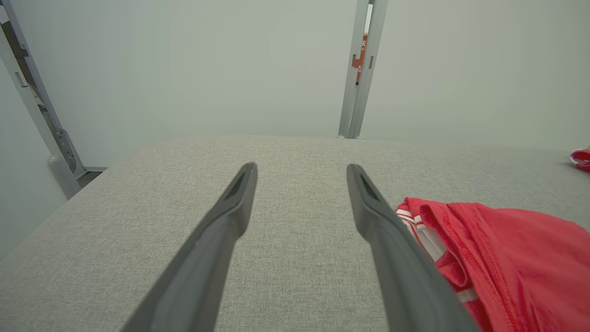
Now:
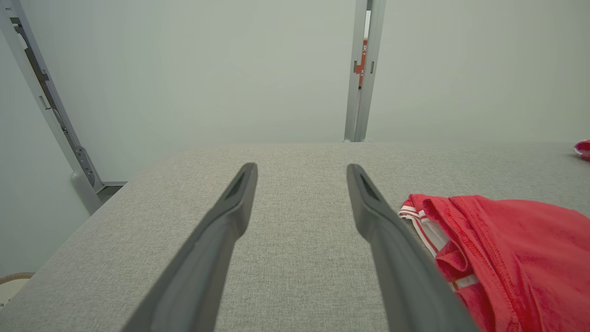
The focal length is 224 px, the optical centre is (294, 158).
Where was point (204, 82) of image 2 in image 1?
[195, 67]
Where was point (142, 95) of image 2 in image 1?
[128, 77]
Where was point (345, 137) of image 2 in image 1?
[340, 133]
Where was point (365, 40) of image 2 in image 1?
[365, 35]
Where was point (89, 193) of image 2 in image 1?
[68, 179]
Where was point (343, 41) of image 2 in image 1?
[343, 33]
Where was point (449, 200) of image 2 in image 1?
[447, 206]
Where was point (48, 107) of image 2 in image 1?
[25, 85]
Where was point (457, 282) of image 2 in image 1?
[457, 295]
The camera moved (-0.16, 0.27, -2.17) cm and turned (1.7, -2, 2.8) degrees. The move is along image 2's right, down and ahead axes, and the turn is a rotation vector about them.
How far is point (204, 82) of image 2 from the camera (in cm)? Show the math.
Match in image 1: (195, 67)
Lens distortion: small
With the camera's turn undone = (195, 67) rotated by (-1.7, 2, -2.8) degrees = (201, 81)
Disparity in x = 201 - 204 = -3 px, too small to triangulate
Depth ≈ 71.1 cm
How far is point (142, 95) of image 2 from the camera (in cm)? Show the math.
Match in image 1: (128, 77)
Lens distortion: small
With the camera's turn undone = (128, 77) rotated by (-1.7, 2, -2.8) degrees = (138, 94)
Disparity in x = 138 - 142 = -4 px, too small to triangulate
Depth ≈ 73.0 cm
